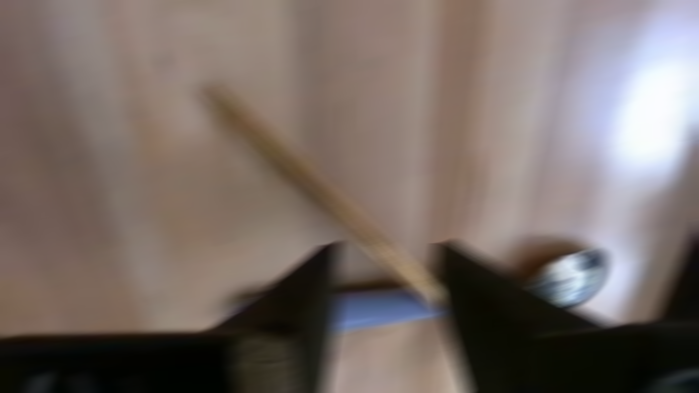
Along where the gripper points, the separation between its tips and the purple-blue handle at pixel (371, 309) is 1.0 inches.
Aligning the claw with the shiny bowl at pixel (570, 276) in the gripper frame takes 3.6 inches right and 1.6 inches down.
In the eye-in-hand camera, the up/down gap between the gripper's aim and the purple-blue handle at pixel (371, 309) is 1.5 inches down.
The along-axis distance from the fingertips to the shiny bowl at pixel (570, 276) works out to 2.0 inches.
